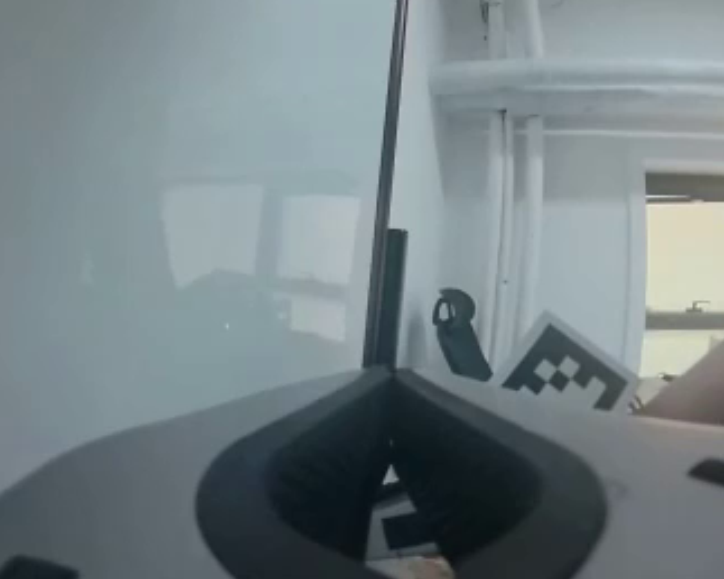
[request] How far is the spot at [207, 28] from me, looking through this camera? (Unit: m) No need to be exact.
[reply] Approximately 0.09 m.
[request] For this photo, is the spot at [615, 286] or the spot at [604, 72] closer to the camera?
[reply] The spot at [604, 72].
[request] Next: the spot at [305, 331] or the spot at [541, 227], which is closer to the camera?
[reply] The spot at [305, 331].
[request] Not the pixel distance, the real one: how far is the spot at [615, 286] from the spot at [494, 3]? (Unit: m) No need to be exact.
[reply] Approximately 1.76 m.
